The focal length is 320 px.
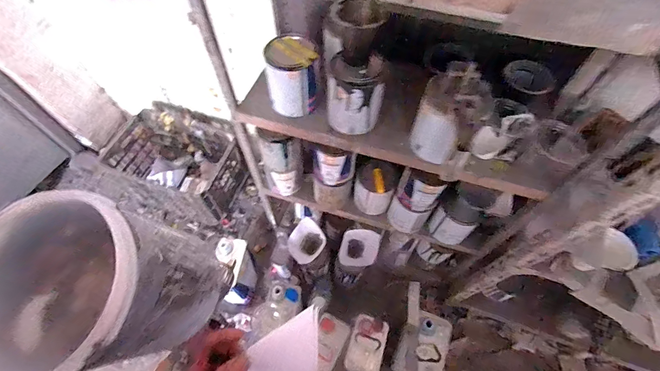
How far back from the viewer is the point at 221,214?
4.642 feet

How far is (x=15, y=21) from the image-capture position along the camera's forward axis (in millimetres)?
1125

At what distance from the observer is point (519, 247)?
2.468 ft

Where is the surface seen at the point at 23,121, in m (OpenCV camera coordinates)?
(-1.304, -0.271, 1.336)

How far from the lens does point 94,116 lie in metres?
1.57

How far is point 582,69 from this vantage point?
0.67 meters

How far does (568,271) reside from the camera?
756 mm

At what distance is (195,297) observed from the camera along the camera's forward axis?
0.21 m

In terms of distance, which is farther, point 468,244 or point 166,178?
point 166,178

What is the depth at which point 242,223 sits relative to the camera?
4.869ft

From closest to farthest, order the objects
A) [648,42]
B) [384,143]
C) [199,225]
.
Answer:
1. [648,42]
2. [384,143]
3. [199,225]

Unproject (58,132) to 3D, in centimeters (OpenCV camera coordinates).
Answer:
(-126.2, -24.6, 146.4)

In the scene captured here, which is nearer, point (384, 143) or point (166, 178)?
point (384, 143)

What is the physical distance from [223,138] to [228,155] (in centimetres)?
16.4

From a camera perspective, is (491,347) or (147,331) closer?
(147,331)

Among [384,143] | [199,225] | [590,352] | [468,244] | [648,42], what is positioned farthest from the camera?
[199,225]

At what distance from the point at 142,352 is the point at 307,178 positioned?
82.3 cm

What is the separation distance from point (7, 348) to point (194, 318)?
156.2 cm

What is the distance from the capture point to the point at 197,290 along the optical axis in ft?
0.70

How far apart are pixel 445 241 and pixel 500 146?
14.14 inches

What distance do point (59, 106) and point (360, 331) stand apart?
5.232 ft

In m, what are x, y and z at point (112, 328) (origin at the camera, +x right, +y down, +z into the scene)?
(-0.100, 0.065, 0.145)

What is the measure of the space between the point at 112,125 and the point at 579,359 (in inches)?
89.36
